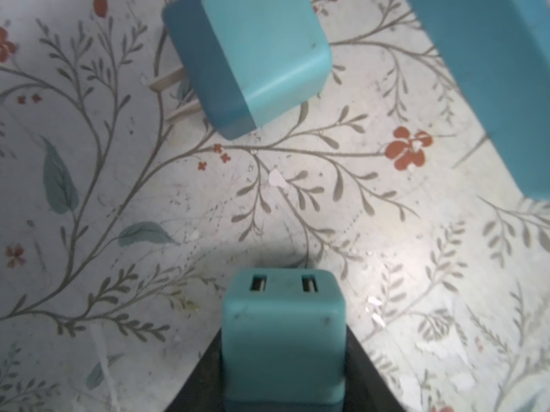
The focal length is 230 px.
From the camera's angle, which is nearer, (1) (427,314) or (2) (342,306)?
(2) (342,306)

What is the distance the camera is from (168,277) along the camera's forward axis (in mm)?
107

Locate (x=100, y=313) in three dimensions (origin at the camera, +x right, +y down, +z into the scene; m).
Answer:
(-0.081, 0.047, 0.110)

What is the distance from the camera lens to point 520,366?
100mm

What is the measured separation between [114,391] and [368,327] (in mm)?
122

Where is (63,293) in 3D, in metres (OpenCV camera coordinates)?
(-0.097, 0.038, 0.110)

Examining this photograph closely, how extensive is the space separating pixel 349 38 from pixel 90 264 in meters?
0.147

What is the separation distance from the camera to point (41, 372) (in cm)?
11.4

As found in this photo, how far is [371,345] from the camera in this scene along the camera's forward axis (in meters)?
0.103

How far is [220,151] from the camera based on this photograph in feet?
0.335

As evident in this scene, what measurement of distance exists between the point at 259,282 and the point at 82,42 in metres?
0.122

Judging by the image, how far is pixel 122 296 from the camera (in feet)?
0.357

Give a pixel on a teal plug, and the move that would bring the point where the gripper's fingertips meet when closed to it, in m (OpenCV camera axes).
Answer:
(282, 318), offset (0.000, -0.019, -0.023)

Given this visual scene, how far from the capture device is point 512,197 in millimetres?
95

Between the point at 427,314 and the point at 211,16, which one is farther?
the point at 427,314

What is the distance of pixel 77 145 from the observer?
10.6 cm

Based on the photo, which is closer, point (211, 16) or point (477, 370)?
point (211, 16)
